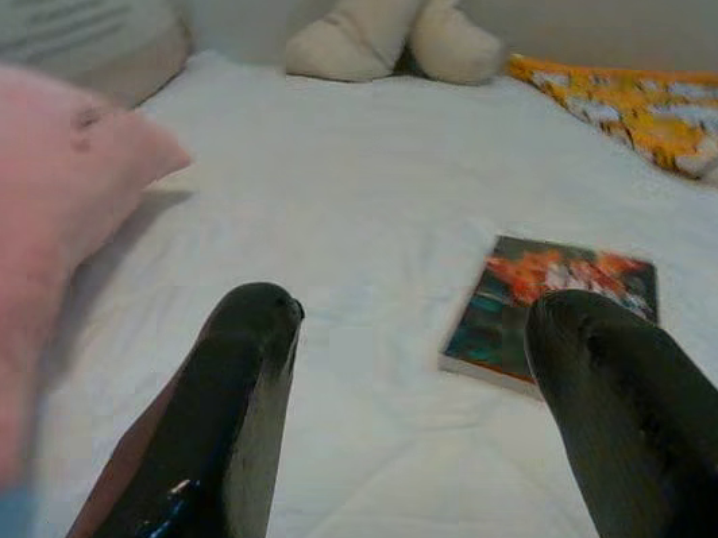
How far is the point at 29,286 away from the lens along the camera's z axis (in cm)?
30.1

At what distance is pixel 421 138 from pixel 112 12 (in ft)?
1.72

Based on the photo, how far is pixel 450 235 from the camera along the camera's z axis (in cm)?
54.1

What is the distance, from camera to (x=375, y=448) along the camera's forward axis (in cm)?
32.3

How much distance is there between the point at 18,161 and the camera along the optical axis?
1.132 ft

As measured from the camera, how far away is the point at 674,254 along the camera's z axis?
0.53 m

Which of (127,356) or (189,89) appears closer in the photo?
(127,356)

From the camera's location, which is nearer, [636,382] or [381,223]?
[636,382]

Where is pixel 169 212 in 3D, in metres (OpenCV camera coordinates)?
(-0.190, -0.057, 0.559)

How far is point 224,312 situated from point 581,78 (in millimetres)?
1319

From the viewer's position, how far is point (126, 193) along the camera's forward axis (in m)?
0.45

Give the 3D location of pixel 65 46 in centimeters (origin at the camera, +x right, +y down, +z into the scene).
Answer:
(-39.2, -29.8, 74.2)

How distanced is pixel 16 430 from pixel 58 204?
148 millimetres

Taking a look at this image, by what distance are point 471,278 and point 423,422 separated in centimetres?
16.6

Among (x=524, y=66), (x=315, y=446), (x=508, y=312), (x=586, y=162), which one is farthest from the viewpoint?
(x=524, y=66)

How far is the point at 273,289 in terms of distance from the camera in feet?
0.33

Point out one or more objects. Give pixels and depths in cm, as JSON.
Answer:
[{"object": "book", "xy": [505, 302], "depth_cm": 42.8}]

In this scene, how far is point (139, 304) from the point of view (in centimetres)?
42.2
